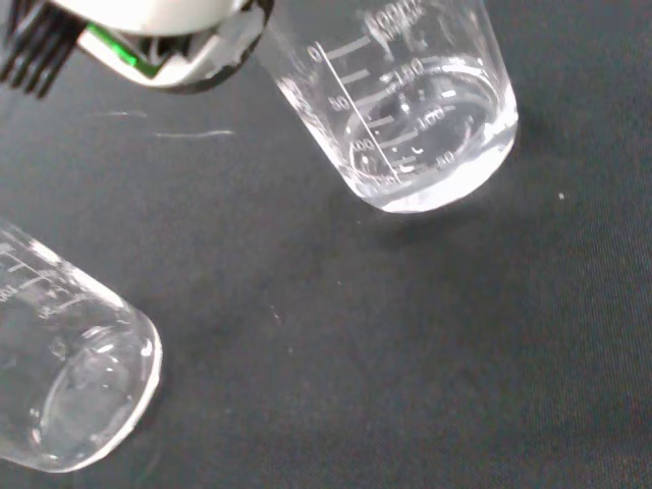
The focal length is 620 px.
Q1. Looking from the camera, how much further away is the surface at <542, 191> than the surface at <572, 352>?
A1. 3.4 centimetres

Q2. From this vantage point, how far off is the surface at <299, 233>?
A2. 23.4 centimetres

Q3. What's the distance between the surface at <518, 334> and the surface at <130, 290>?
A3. 16.3 centimetres

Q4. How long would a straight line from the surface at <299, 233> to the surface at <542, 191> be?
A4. 8.8 centimetres

